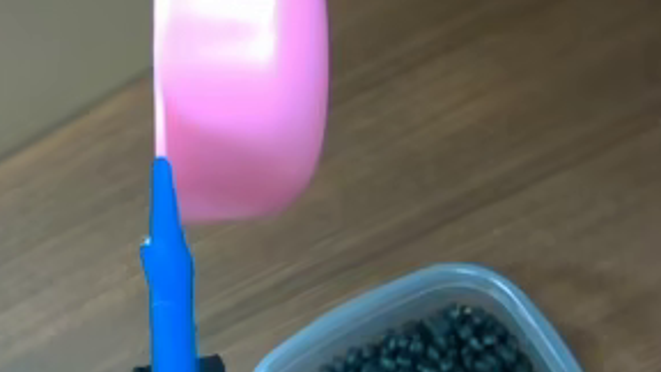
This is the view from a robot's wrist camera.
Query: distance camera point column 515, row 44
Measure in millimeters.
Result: Its depth is about 546 mm.
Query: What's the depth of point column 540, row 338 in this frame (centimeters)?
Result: Roughly 38 cm from the viewpoint.
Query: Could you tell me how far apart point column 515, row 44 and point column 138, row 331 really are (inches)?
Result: Roughly 13 in in a straight line.
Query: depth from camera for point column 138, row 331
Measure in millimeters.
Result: Roughly 506 mm from the viewpoint.
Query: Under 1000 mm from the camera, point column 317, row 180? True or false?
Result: true
